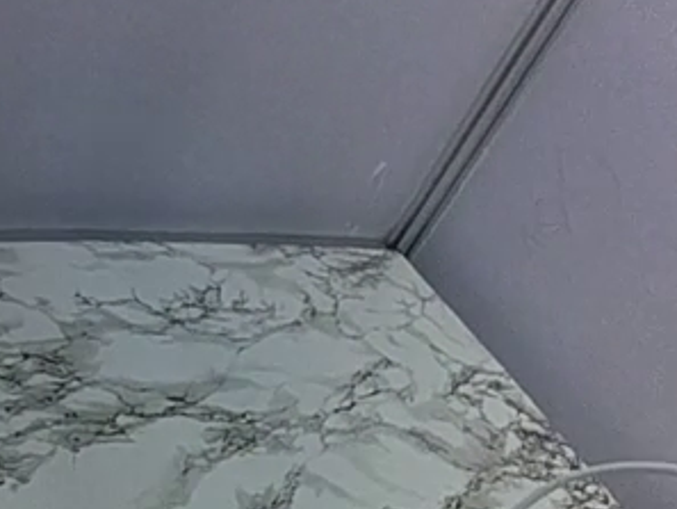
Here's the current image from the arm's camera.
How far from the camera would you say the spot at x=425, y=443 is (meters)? Depth: 0.656 meters.
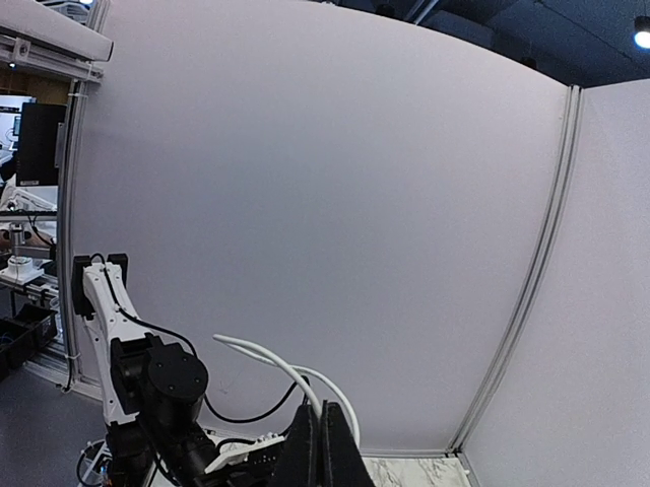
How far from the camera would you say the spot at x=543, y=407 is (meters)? Depth: 0.558 meters.
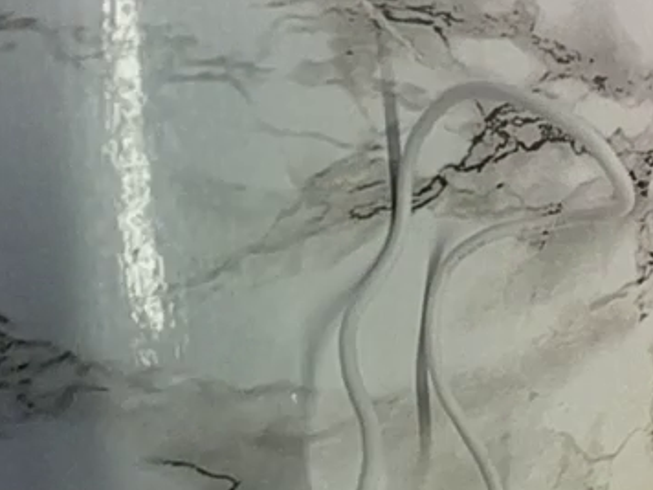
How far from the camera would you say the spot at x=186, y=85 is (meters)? Depth: 0.094 meters.
